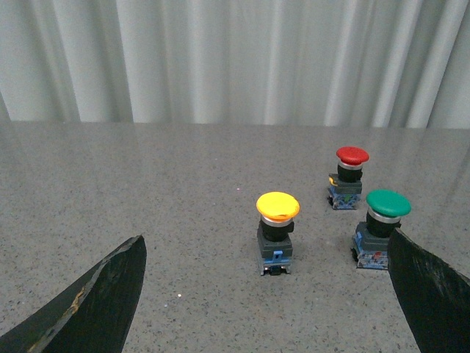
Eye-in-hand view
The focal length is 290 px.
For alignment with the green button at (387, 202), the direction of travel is right.
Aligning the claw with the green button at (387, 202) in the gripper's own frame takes 130 mm to the right and 80 mm down.
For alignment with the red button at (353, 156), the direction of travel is right.
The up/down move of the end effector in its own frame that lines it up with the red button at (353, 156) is 82 mm down.
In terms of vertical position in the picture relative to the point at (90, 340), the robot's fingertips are further up.
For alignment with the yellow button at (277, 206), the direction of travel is right.
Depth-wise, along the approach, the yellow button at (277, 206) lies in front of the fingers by 137 mm.
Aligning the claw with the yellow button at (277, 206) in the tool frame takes 30 mm to the right and 80 mm down.
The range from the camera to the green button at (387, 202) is 265 mm.
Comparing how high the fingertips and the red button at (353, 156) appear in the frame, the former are lower.
